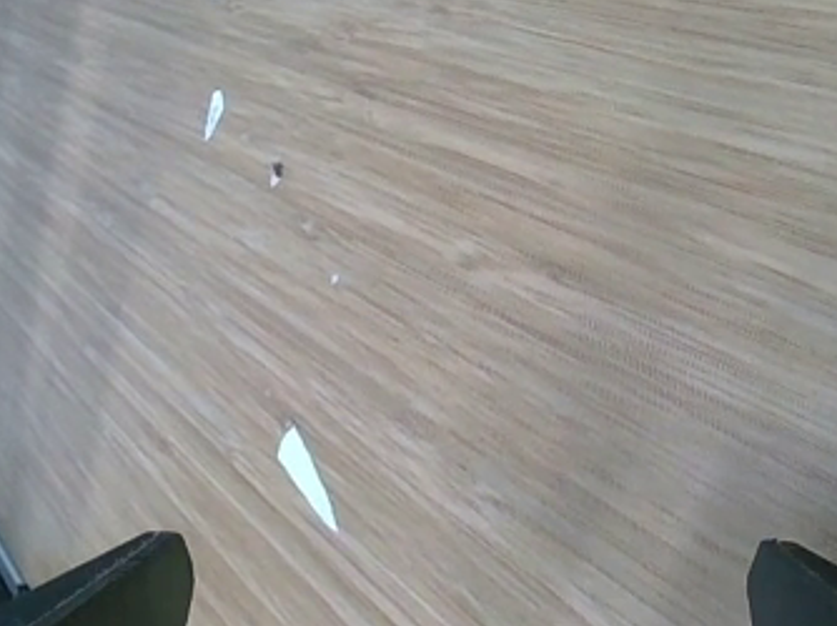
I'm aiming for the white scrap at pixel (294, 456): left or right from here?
Left.
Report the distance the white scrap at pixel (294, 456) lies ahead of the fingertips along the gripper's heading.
3.6 in.
